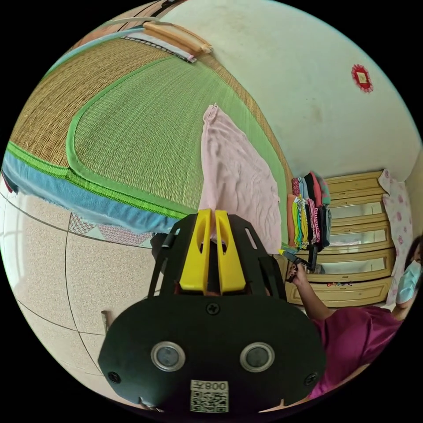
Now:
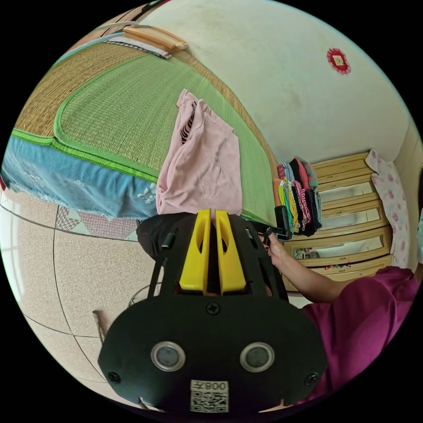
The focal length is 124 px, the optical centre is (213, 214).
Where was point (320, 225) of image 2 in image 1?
[327, 243]
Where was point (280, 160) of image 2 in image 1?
[295, 173]
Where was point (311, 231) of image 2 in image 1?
[319, 249]
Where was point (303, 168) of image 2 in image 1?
[317, 185]
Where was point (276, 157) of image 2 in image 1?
[291, 169]
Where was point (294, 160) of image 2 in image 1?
[310, 174]
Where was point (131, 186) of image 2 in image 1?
[163, 222]
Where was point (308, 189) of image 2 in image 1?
[320, 206]
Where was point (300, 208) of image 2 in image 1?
[311, 227]
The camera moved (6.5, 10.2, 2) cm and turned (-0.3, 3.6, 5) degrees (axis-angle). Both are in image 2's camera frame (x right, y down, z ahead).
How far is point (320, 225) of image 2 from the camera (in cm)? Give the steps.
In image 1: (327, 243)
Lens distortion: too large to triangulate
Depth by eye ≈ 127.4 cm
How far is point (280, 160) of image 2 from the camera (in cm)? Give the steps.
In image 1: (295, 173)
Lens distortion: too large to triangulate
Depth by eye ≈ 203.1 cm
